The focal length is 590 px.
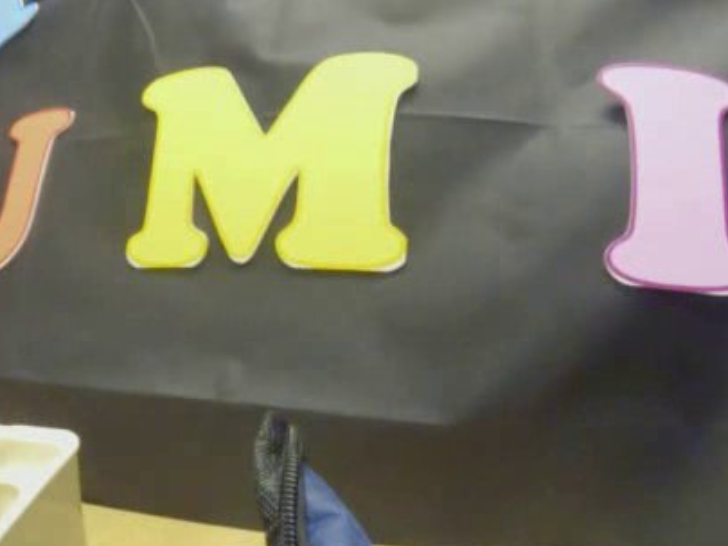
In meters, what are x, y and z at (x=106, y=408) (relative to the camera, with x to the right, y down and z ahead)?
(-0.337, 0.179, 0.704)

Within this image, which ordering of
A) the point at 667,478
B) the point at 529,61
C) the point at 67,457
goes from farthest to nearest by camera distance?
the point at 529,61 → the point at 667,478 → the point at 67,457

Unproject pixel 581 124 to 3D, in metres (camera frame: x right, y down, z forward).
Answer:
(0.235, -0.208, 0.627)

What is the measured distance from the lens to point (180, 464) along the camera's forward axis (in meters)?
0.680

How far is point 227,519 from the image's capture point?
2.188 feet

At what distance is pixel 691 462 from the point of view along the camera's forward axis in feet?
1.854

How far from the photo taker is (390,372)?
63.3cm

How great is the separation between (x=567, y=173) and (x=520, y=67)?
16.9 centimetres

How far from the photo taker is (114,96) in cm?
78.6

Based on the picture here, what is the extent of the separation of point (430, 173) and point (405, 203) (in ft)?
0.161

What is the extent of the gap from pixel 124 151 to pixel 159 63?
0.160 m

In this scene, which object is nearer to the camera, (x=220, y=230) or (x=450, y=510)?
(x=450, y=510)

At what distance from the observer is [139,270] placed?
73.0 cm

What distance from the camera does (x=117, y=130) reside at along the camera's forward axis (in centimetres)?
77.3

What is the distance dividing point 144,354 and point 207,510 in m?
0.242

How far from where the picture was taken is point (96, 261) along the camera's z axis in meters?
0.744

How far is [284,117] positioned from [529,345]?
1.385 ft

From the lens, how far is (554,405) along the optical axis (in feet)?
1.961

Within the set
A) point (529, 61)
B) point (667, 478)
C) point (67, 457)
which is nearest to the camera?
point (67, 457)

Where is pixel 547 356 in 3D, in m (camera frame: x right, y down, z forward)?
(0.192, 0.091, 0.597)

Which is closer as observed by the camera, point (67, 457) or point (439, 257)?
point (67, 457)

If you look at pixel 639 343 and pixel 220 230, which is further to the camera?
pixel 220 230

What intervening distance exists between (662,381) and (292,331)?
0.416 metres
